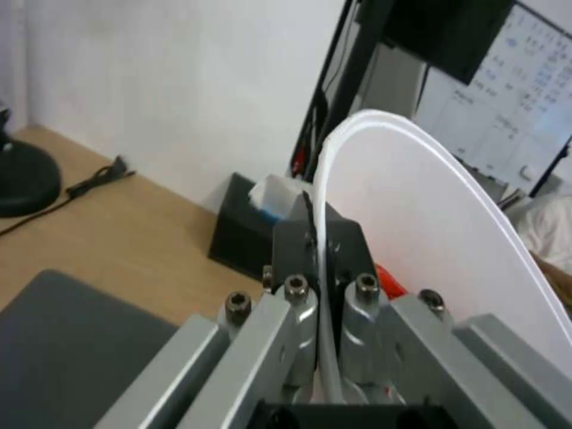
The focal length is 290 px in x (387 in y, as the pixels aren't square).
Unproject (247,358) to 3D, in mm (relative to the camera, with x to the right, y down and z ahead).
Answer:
(-9, 26, 70)

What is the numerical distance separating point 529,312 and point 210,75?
21.64 inches

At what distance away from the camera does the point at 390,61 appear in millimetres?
1539

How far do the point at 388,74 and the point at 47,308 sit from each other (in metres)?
1.631

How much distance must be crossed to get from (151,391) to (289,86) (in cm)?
55.0

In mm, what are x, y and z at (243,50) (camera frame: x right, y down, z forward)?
(-80, -234, 546)

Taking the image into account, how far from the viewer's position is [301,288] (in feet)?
0.311

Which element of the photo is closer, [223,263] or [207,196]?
[223,263]

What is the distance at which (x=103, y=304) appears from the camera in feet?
1.368

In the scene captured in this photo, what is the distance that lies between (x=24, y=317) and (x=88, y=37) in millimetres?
405

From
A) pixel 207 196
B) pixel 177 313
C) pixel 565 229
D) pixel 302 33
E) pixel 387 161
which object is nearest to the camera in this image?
pixel 387 161

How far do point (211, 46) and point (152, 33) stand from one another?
11.2cm

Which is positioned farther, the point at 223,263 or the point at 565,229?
the point at 565,229

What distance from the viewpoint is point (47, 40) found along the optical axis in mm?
557

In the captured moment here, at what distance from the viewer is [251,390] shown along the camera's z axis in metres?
0.065

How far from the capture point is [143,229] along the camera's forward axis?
21.55 inches

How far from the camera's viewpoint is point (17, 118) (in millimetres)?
574

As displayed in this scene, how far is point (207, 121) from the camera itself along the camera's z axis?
0.600m

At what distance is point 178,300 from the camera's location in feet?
1.570

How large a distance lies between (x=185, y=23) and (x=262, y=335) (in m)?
0.572

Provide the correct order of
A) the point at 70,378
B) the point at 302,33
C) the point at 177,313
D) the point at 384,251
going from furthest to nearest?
1. the point at 302,33
2. the point at 177,313
3. the point at 70,378
4. the point at 384,251

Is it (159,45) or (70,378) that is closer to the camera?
(70,378)

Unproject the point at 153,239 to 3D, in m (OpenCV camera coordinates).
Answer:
(-0.249, 0.034, 0.543)
